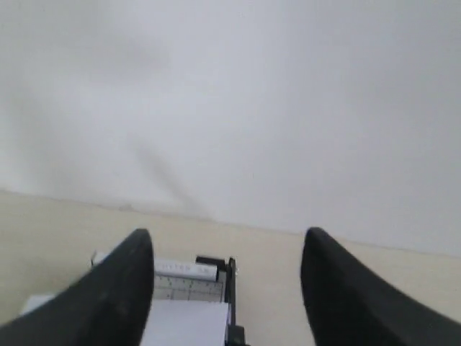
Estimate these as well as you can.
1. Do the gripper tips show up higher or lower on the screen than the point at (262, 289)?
Higher
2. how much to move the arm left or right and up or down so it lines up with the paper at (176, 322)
Left 2.2 inches; down 9.5 inches
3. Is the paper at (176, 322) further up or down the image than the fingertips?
Down
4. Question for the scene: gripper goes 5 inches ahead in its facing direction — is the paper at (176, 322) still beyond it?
Yes
